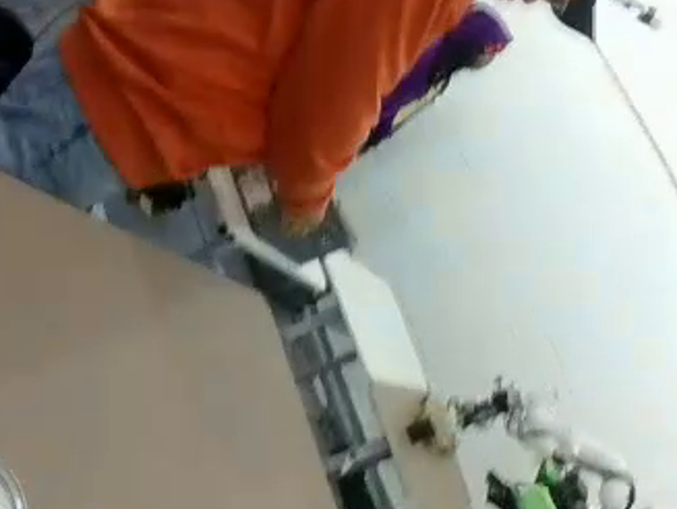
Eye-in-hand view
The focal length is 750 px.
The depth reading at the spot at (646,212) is 4.1 m.
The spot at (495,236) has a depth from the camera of 4.4 m.
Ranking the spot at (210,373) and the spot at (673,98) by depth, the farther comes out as the spot at (673,98).
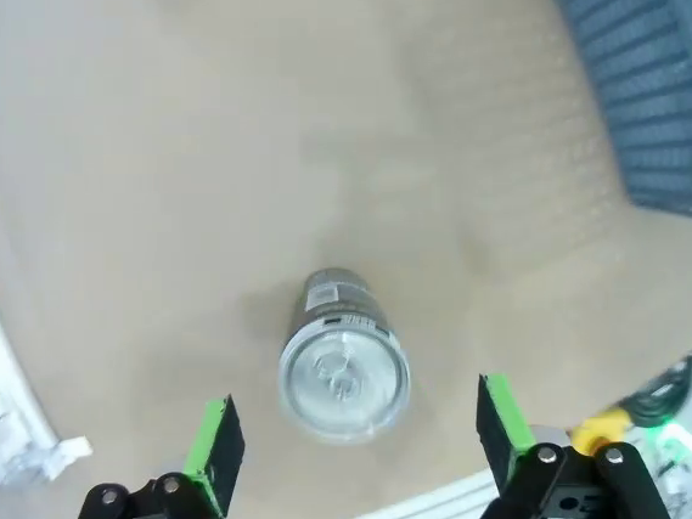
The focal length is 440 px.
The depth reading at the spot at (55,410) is 0.3 m.
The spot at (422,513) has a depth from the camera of 0.5 m.
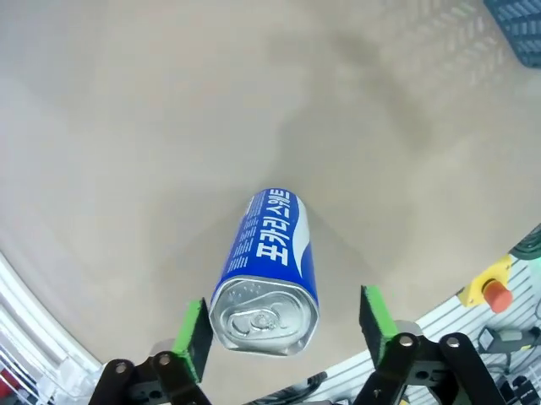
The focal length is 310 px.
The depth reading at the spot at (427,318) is 0.5 m.
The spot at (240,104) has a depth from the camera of 0.2 m.
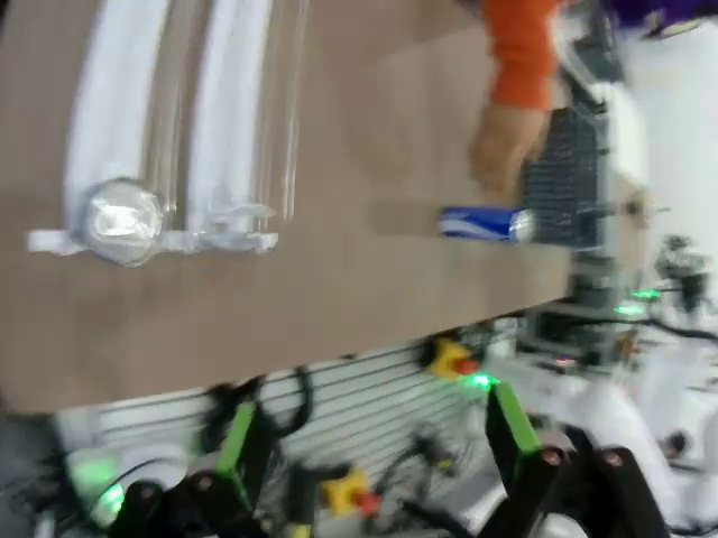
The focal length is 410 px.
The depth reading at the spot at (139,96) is 0.3 m.
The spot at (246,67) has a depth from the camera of 0.4 m.
